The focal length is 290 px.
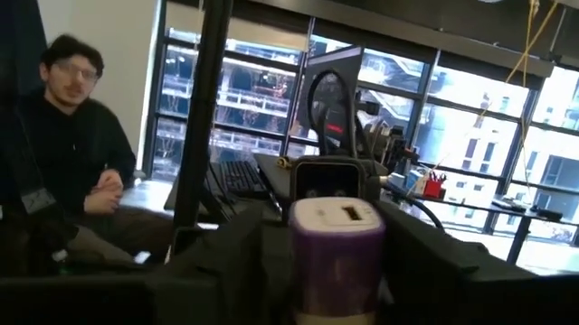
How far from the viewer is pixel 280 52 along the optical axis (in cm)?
312.5

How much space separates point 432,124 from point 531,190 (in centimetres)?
150.6

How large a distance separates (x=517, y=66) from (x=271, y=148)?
2897 millimetres

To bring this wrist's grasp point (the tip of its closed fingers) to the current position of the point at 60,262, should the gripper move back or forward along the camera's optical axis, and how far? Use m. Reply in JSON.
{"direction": "forward", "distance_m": 0.441}

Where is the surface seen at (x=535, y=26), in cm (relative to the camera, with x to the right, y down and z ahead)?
(261.5, -148.9, 317.3)

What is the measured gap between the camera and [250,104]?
3221 millimetres

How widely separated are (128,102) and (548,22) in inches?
177.66

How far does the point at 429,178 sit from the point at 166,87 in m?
2.748

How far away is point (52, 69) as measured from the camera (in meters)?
1.093

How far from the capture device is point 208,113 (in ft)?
1.696

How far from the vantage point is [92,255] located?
1.887ft

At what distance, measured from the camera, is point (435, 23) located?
3.113 metres

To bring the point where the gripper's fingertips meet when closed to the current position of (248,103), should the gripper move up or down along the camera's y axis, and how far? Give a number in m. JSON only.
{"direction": "up", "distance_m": 0.669}

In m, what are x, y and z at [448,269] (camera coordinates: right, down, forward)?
(0.032, 0.023, 0.061)

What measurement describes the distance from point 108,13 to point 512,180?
4.706m

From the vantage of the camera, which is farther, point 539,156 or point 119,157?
point 539,156

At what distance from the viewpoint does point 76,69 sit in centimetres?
111.3

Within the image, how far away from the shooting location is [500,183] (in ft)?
11.719

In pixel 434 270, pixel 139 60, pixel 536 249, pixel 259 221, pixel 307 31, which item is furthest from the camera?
pixel 536 249

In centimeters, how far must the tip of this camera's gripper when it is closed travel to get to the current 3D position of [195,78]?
45.8

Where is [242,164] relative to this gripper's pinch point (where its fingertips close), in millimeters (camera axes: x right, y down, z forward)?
(-223, -10, 1056)

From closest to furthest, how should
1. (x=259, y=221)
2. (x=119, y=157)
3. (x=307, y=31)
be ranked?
(x=259, y=221)
(x=119, y=157)
(x=307, y=31)

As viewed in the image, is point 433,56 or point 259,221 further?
point 433,56

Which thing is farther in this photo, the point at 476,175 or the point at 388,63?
the point at 476,175

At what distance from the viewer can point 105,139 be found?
1.226 metres

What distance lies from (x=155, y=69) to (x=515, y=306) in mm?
3540

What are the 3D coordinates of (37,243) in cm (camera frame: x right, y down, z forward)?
(-47.7, 14.9, 53.6)
